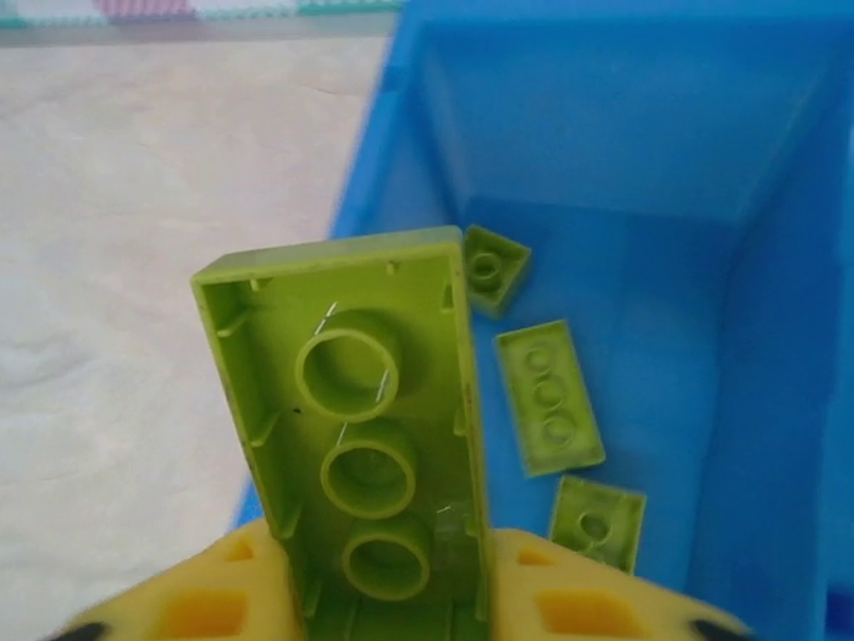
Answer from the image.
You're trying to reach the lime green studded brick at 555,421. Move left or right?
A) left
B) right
B
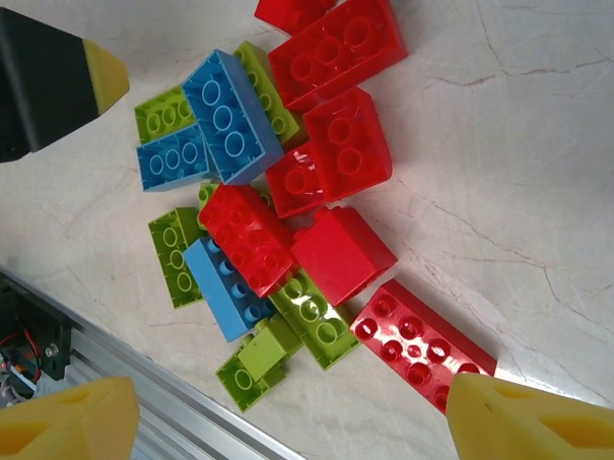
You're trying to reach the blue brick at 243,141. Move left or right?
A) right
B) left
B
